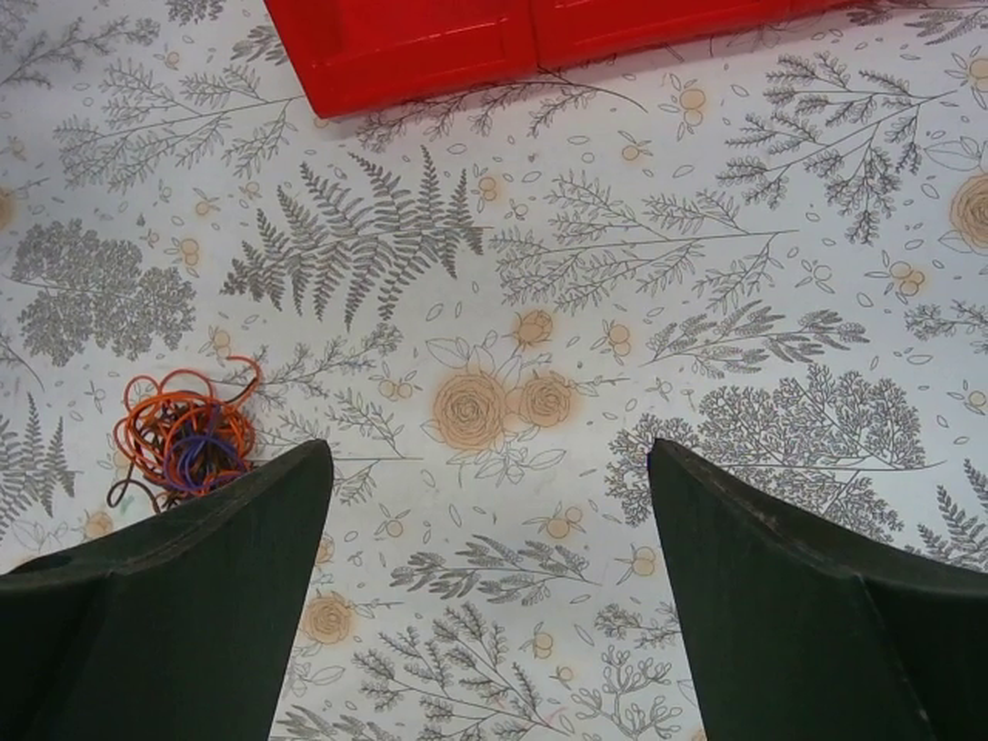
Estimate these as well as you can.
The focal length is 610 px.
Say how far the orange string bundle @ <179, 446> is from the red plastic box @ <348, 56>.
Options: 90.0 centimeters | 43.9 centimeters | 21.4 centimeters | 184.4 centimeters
21.4 centimeters
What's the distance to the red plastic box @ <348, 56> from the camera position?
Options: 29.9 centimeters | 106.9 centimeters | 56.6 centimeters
29.9 centimeters
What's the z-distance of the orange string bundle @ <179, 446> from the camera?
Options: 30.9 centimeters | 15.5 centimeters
30.9 centimeters
